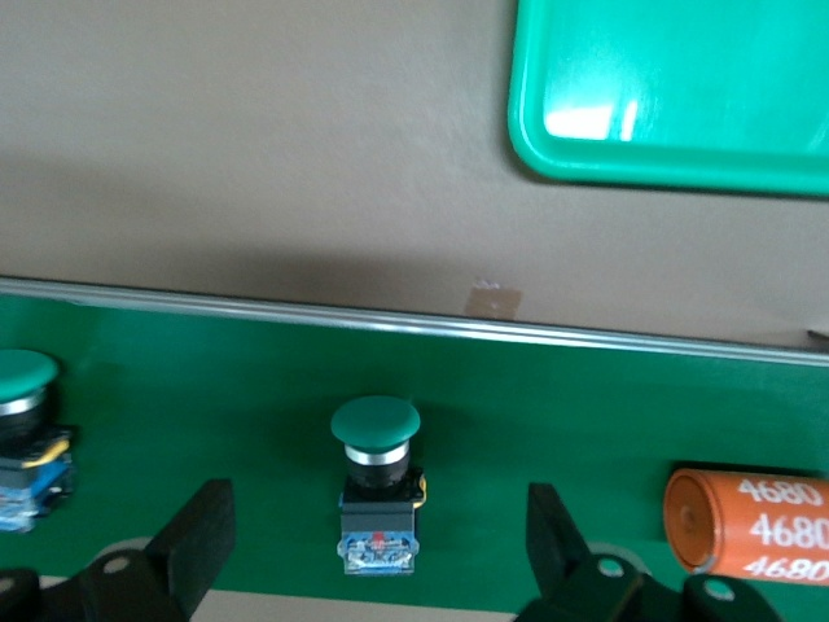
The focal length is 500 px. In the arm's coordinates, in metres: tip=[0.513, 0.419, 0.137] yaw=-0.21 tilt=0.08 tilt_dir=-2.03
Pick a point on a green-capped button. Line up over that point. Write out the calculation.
Green-capped button: pixel (376, 424)
Going straight down, the gripper lands at: (394, 422)
Error right in the image ~ -0.009 m
Error up in the image ~ -0.002 m
Image right, in the arm's axes = (cos(yaw), sin(yaw)) = (cos(-0.21), sin(-0.21)) = (0.978, -0.208)
Image up, in the arm's axes = (-sin(yaw), cos(yaw)) = (0.208, 0.978)
Move = error right * image right + error up * image up = -0.009 * (0.978, -0.208) + (-0.002) * (0.208, 0.978) = (-0.009, 0.000) m
Goal = tip + move = (0.513, 0.419) + (-0.009, 0.000) = (0.504, 0.419) m
Length of the move = sqrt((-0.009)**2 + 0.000**2) = 0.009 m
Lined up already (within 0.02 m)? 0.009 < 0.02, so yes
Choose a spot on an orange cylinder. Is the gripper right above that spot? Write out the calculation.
Orange cylinder: pixel (749, 525)
Going straight down, the gripper lands at: (394, 422)
Error right in the image ~ 0.150 m
Error up in the image ~ -0.040 m
Image right, in the arm's axes = (cos(yaw), sin(yaw)) = (cos(-0.21), sin(-0.21)) = (0.978, -0.208)
Image up, in the arm's axes = (-sin(yaw), cos(yaw)) = (0.208, 0.978)
Move = error right * image right + error up * image up = 0.150 * (0.978, -0.208) + (-0.040) * (0.208, 0.978) = (0.138, -0.070) m
Goal = tip + move = (0.513, 0.419) + (0.138, -0.070) = (0.651, 0.349) m
Length of the move = sqrt(0.138**2 + (-0.070)**2) = 0.155 m
Lined up (within 0.02 m)? 0.155 >= 0.02, so no
